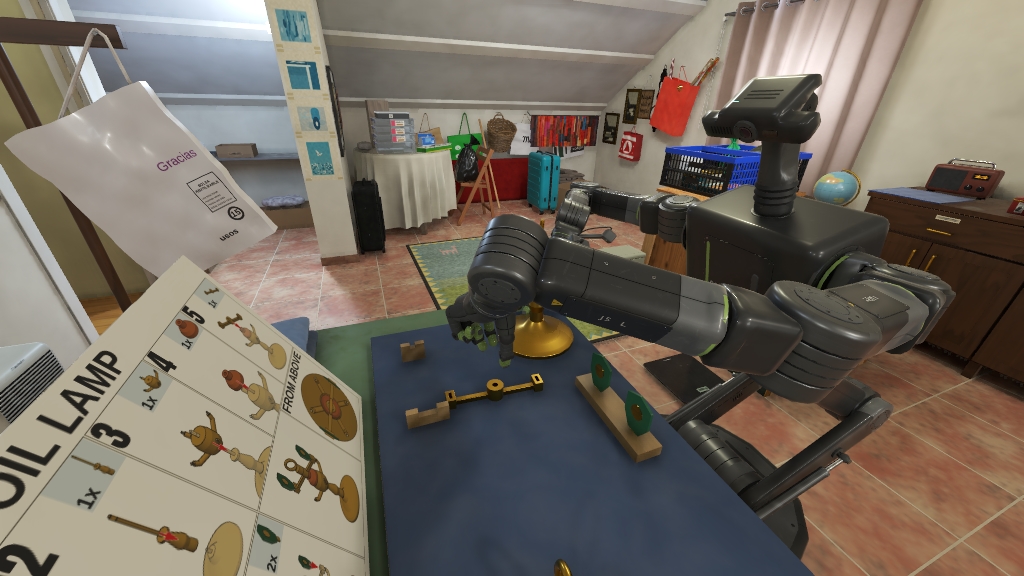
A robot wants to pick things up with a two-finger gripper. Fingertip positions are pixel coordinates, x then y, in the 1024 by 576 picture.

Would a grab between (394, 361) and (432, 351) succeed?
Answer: Yes

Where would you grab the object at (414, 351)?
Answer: [[390, 357], [437, 355]]

